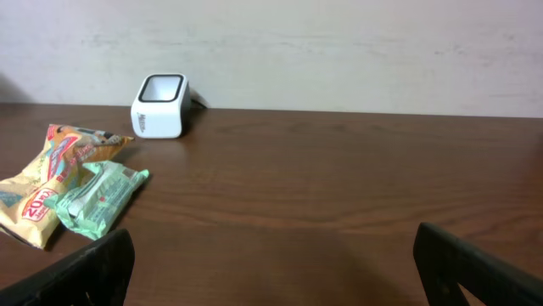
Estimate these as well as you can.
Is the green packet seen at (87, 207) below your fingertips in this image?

no

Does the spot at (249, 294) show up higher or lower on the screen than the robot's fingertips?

lower

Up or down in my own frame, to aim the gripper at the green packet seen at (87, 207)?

down

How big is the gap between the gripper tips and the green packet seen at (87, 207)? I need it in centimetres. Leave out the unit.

28.7

